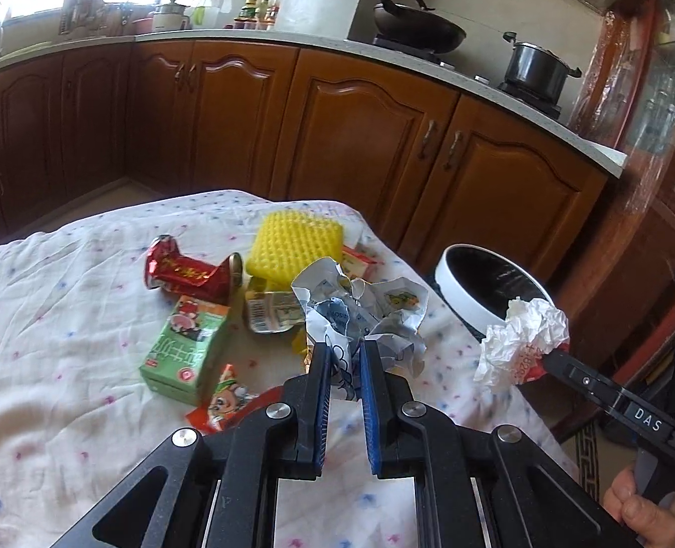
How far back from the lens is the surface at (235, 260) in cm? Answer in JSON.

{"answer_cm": 30.0}

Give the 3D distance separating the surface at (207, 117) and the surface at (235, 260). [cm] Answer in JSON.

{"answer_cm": 93.4}

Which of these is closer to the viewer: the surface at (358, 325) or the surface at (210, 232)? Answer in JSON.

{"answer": "surface at (358, 325)"}

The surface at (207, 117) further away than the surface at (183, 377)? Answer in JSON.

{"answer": true}

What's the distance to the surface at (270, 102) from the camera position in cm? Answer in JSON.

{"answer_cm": 84.4}

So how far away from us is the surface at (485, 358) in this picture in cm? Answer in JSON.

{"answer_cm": 21.3}

